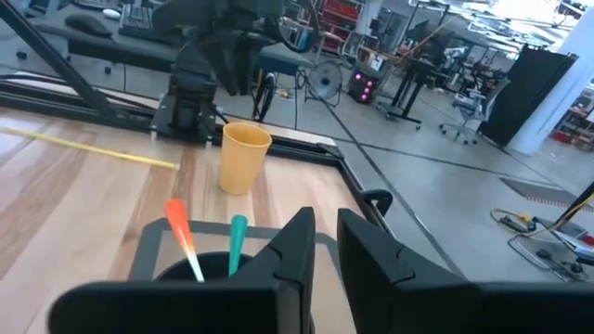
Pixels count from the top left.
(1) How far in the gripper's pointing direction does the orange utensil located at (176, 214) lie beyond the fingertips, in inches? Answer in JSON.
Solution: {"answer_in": 6.3}
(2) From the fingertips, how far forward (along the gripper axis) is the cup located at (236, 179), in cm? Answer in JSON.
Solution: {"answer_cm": 36.8}
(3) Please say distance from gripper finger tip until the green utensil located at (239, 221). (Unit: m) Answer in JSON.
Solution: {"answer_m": 0.221}
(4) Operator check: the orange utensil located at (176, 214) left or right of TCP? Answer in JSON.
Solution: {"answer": "left"}
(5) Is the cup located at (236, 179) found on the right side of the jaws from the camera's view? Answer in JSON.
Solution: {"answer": false}
